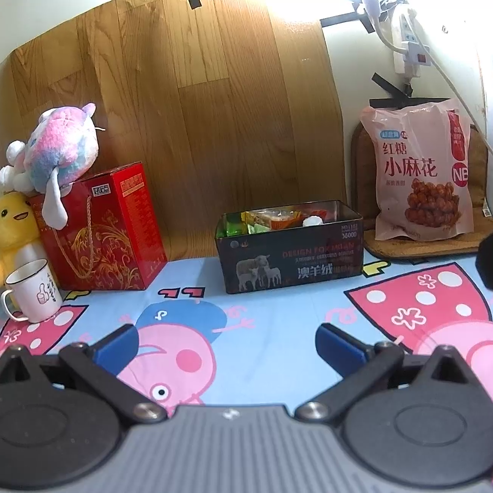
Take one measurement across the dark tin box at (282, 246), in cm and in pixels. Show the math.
True size ~ 20.0 cm
Endpoints: (218, 255), (363, 235)
Size in the image = sqrt((363 - 218)**2 + (255 - 235)**2) = 146 px
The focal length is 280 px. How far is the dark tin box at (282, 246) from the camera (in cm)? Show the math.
Distance from the camera = focal length * true size / size in the image = 280 * 20.0 / 146 = 38.4 cm
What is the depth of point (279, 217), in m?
0.444
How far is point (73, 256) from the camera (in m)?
0.452
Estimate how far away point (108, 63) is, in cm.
39.2
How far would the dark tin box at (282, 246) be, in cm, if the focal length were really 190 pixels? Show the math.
Distance from the camera = focal length * true size / size in the image = 190 * 20.0 / 146 = 26.0 cm
